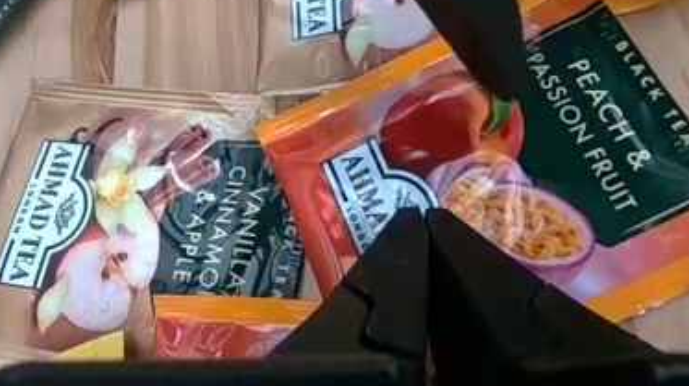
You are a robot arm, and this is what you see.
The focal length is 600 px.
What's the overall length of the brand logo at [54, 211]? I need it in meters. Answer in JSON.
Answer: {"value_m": 0.035}
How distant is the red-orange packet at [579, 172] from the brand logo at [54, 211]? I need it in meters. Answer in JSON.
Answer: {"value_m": 0.116}
